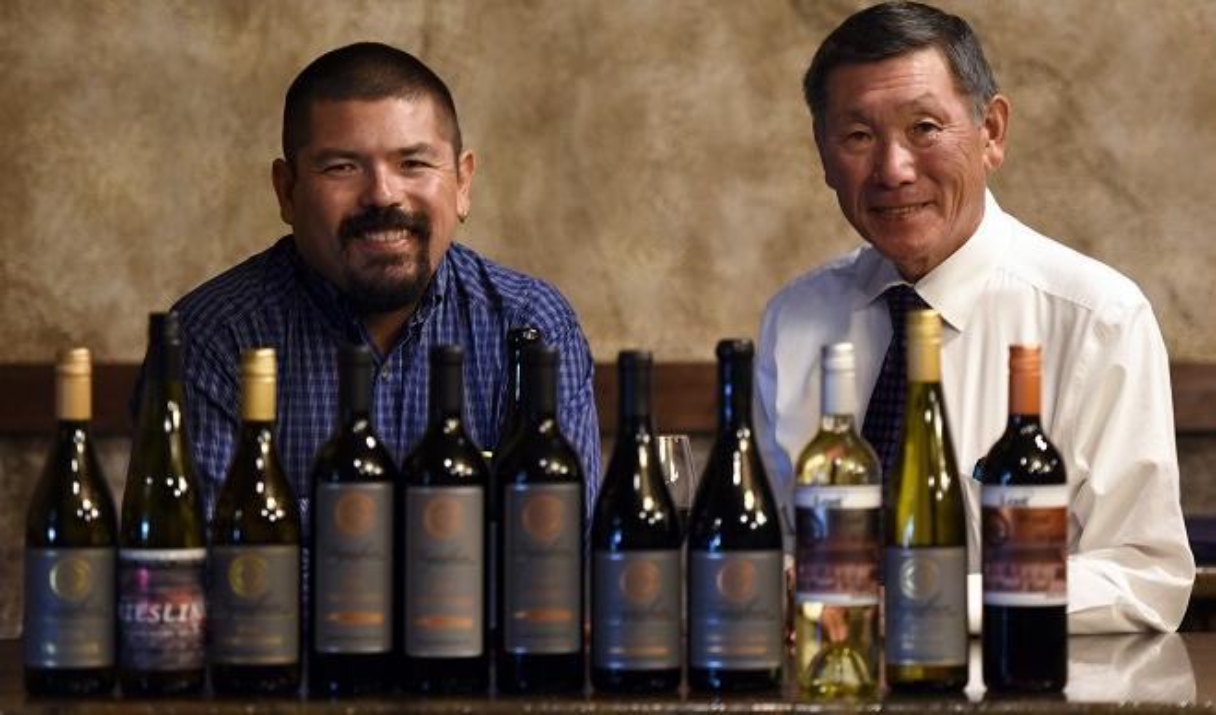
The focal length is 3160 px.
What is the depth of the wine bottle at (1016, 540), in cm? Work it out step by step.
Edges: (1022, 344), (1020, 694)
Physical span ~ 30.9 cm
Span in the image = sqrt((1022 - 1020)**2 + (694 - 344)**2) = 350 px
Distance from the camera = focal length * physical span / span in the image = 3160 * 30.9 / 350 = 279.0 cm
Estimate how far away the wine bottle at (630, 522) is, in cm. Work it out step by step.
Edges: (637, 349), (637, 694)
Physical span ~ 30.0 cm
Span in the image = 694 - 349 = 345 px
Distance from the camera = focal length * physical span / span in the image = 3160 * 30.0 / 345 = 274.8 cm
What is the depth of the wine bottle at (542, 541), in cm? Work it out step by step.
Edges: (542, 343), (539, 694)
Physical span ~ 30.5 cm
Span in the image = sqrt((542 - 539)**2 + (694 - 343)**2) = 351 px
Distance from the camera = focal length * physical span / span in the image = 3160 * 30.5 / 351 = 274.6 cm
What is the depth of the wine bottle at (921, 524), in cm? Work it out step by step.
Edges: (928, 309), (926, 692)
Physical span ~ 33.4 cm
Span in the image = sqrt((928 - 926)**2 + (692 - 309)**2) = 383 px
Distance from the camera = focal length * physical span / span in the image = 3160 * 33.4 / 383 = 275.6 cm
